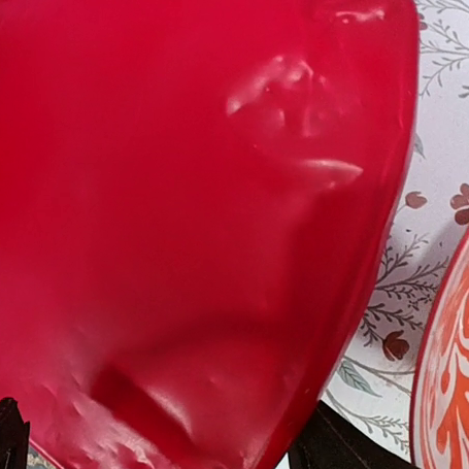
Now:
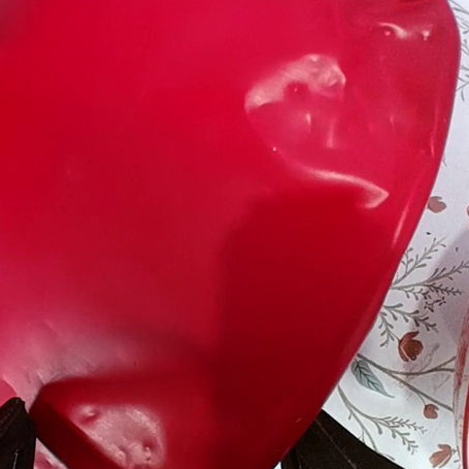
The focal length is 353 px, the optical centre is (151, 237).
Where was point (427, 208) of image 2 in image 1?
[405, 205]
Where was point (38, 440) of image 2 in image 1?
moved
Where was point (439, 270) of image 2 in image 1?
[422, 267]
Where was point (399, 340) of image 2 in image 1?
[383, 340]
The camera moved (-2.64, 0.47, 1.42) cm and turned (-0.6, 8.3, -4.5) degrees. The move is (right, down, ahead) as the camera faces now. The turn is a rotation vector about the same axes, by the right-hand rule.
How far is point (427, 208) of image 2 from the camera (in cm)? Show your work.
In image 1: (405, 205)
Lens distortion: too large to triangulate
Estimated depth ~ 10.6 cm
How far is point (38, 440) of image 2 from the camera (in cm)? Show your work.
In image 1: it moved, so can't triangulate
Estimated depth ~ 9.1 cm
